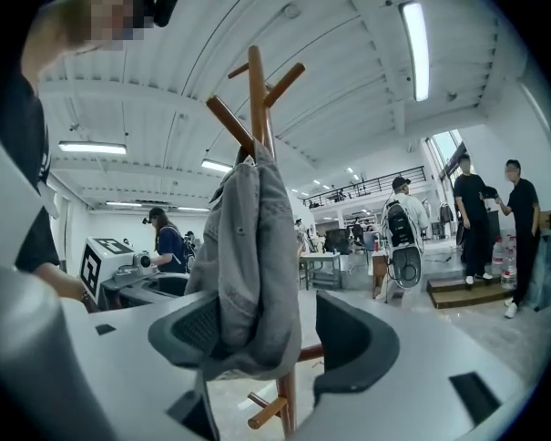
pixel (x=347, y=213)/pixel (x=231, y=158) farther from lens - pixel (x=347, y=213)
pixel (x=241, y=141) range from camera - 15 centimeters
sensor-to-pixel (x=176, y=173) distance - 269 centimeters
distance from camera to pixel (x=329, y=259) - 254 centimeters
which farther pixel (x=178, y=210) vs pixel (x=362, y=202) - pixel (x=362, y=202)
